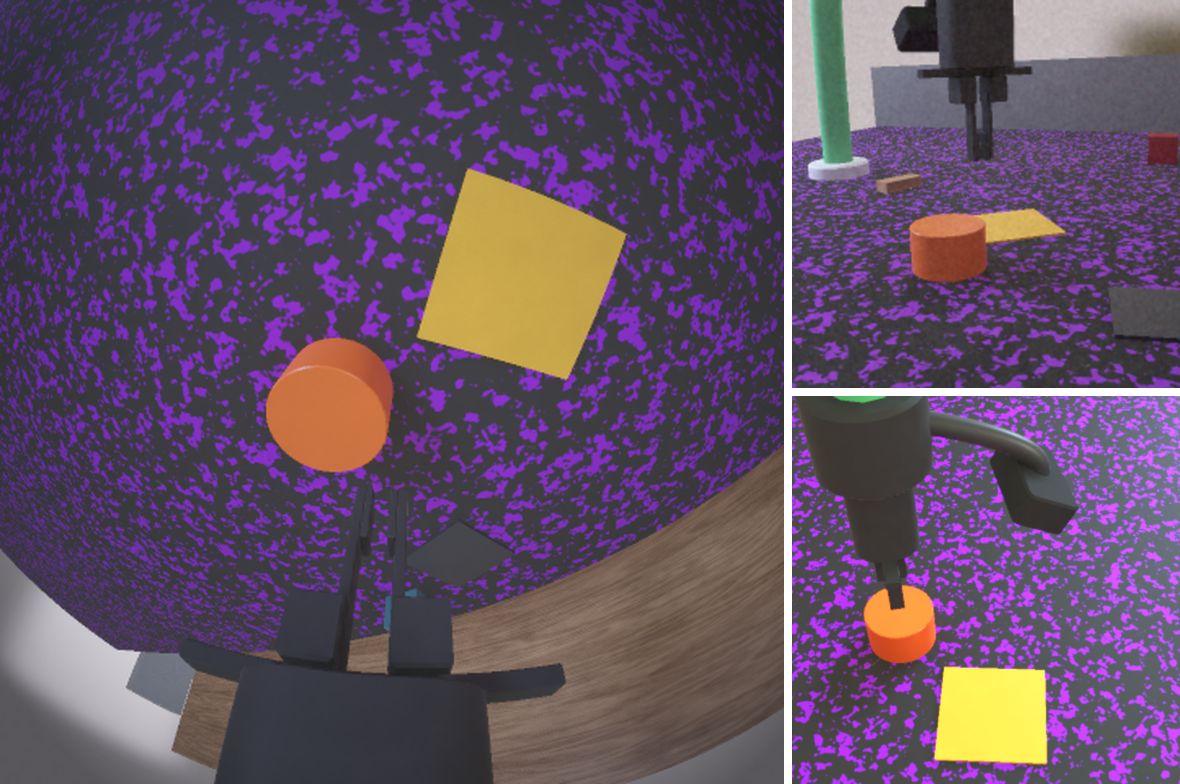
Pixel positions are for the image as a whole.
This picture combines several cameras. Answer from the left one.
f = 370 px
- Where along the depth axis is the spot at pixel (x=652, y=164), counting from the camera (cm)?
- 12.4 cm.
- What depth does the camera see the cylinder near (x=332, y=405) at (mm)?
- 161 mm.
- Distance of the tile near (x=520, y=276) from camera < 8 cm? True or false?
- False.
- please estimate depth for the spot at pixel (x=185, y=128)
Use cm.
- 13.3 cm.
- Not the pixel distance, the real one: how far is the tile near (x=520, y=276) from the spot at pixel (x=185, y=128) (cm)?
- 18.7 cm.
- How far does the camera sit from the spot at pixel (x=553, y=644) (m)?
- 0.421 m.
